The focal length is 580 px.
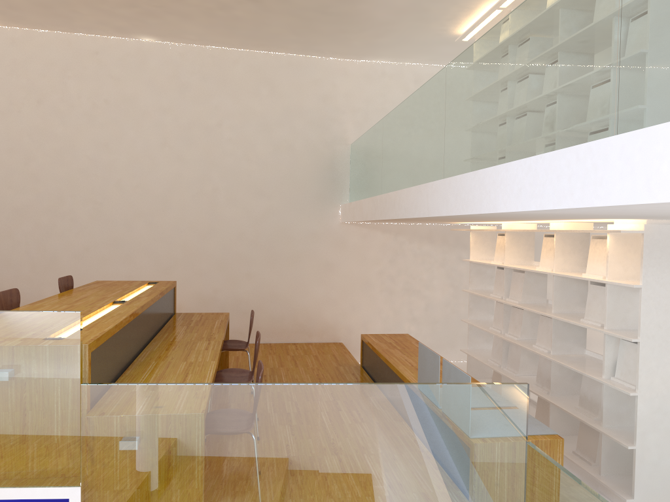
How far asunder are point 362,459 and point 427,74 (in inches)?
234

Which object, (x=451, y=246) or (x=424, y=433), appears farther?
(x=451, y=246)

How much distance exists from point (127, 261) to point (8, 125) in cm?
209

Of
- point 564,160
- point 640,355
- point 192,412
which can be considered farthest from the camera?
point 640,355

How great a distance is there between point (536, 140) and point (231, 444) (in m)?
1.91

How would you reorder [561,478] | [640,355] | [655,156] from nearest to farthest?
[655,156], [561,478], [640,355]

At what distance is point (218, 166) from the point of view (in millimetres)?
7174

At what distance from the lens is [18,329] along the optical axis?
2.50 meters

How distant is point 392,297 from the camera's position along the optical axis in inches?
298

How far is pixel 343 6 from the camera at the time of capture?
567 cm

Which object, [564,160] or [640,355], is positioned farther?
[640,355]

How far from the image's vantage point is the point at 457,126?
3553mm

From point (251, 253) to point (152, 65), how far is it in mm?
2580

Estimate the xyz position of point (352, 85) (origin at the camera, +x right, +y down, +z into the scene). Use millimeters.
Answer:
(220, -2108, 7373)

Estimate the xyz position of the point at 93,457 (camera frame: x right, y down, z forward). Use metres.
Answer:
(-1.06, 0.91, 2.54)

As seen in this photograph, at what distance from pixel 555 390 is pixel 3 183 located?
20.9 ft

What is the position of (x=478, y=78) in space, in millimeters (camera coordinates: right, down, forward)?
(800, -961, 3234)

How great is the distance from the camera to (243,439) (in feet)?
8.46

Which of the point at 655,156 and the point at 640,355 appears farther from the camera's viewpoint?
the point at 640,355

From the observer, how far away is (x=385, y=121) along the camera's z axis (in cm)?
547

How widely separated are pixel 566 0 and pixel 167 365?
2882mm

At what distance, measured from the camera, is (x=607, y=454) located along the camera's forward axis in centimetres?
389

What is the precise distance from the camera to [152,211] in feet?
23.2
